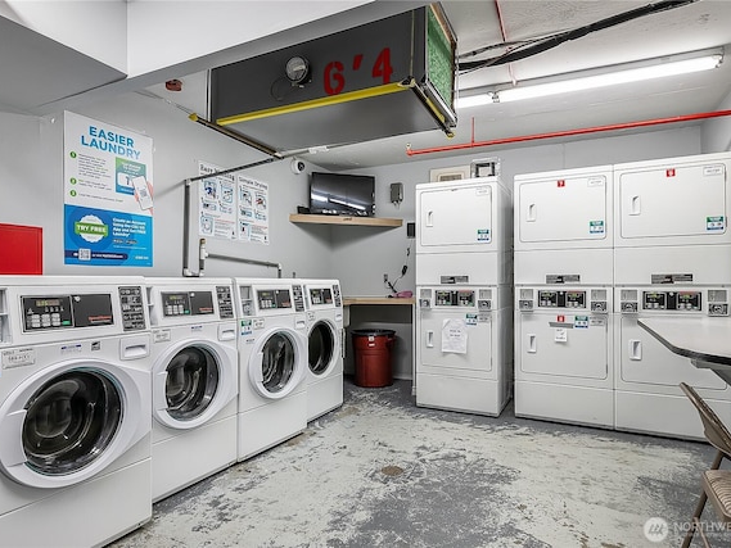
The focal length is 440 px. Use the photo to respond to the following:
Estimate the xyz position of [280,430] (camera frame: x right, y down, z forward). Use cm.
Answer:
(-64, 118, 325)

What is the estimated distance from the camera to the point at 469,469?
9.50 ft

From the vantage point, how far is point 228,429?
9.21 ft

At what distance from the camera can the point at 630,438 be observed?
3531 millimetres

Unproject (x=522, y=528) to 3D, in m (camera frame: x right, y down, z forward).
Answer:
(0.78, 1.28, 2.22)

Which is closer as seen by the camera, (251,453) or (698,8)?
(698,8)

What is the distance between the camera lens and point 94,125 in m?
2.83

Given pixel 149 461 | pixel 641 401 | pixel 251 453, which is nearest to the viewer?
pixel 149 461

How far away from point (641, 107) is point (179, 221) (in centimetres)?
399

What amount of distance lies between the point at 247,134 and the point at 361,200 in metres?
3.05

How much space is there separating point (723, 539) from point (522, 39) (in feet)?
9.20

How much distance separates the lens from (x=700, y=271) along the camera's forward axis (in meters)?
3.44

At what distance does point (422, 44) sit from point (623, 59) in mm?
1849

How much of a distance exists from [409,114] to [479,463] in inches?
90.4

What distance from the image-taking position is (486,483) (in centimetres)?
270

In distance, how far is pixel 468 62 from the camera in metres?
2.88

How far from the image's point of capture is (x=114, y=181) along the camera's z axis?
9.73ft

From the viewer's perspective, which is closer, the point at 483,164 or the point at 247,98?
the point at 247,98

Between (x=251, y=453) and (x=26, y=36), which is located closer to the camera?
(x=26, y=36)

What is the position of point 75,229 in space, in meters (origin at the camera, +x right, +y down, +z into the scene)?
(-1.86, -0.29, 2.72)

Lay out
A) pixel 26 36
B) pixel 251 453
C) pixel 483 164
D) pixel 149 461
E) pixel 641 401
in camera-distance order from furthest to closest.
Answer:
pixel 483 164
pixel 641 401
pixel 251 453
pixel 149 461
pixel 26 36

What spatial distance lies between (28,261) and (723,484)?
352 centimetres

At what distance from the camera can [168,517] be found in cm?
225
